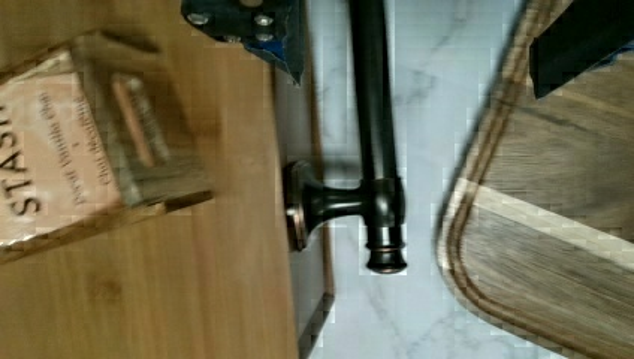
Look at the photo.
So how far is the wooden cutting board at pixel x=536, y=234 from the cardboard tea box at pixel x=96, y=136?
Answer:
10.8 inches
